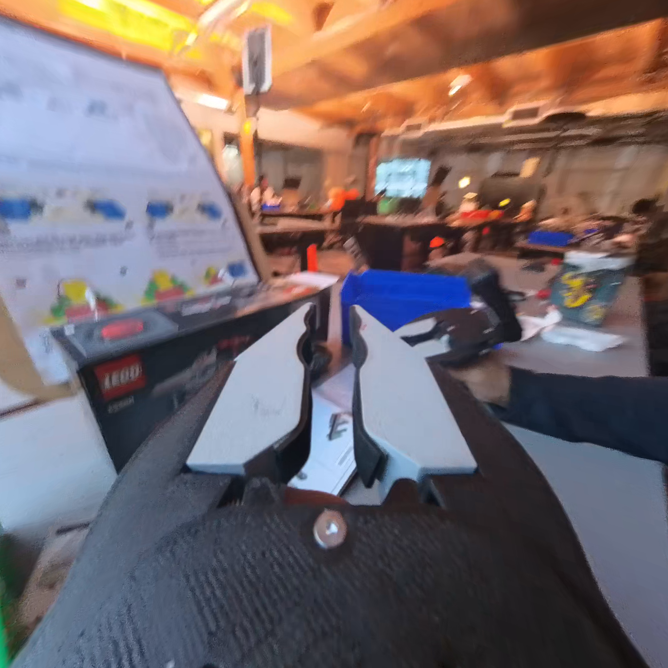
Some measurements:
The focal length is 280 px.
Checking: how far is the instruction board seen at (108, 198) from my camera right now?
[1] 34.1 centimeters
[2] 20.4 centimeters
1

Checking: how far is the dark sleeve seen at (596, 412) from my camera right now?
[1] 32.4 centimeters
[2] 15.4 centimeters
1

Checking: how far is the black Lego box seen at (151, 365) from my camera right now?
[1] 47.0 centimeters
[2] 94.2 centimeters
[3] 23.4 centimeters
3

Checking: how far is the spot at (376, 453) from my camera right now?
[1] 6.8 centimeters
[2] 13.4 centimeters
1

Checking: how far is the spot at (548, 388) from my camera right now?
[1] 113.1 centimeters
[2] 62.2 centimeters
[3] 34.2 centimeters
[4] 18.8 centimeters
3

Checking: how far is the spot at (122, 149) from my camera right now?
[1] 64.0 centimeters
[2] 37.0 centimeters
2

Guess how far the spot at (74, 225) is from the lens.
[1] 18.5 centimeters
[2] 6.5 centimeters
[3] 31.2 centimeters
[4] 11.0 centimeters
3

